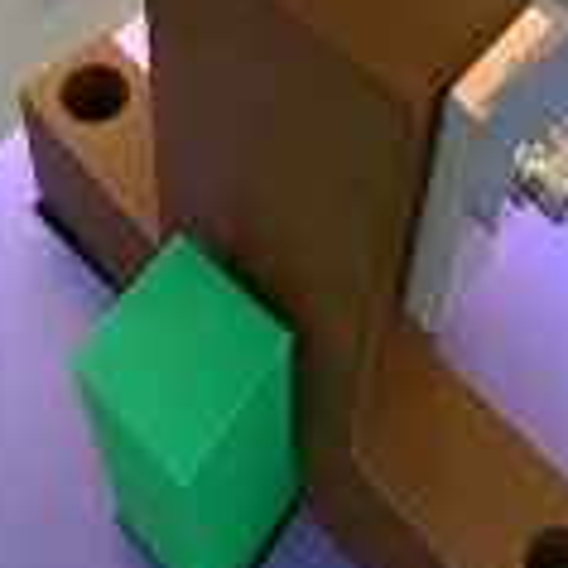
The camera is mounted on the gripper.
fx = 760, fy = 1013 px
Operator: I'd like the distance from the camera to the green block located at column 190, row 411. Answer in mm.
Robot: It's 134 millimeters away.
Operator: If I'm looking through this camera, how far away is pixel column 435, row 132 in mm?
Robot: Its depth is about 115 millimeters.
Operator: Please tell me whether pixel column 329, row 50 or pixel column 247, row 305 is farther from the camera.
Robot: I'd go with pixel column 247, row 305.
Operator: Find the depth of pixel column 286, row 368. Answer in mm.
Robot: The depth is 148 millimeters.
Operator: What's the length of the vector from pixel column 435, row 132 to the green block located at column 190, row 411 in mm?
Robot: Looks like 56 millimeters.
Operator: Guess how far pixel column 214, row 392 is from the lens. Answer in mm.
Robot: It's about 136 millimeters away.
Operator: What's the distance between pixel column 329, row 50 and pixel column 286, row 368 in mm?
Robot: Straight line: 51 millimeters.
